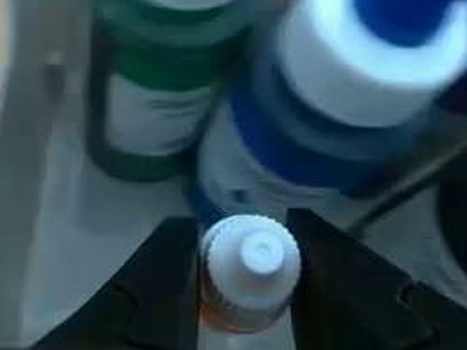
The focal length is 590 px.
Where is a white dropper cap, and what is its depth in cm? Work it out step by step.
Location: (250, 253)
Endpoints: (251, 216), (251, 309)
Apparent size = 309 - 216 = 93 px
Actual size ≈ 1.4 cm
Distance from the camera = focal length * actual size / apparent size = 590 * 1.4 / 93 = 8.9 cm
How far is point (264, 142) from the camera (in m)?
0.11
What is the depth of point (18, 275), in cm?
14.9
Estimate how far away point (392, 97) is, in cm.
8.9
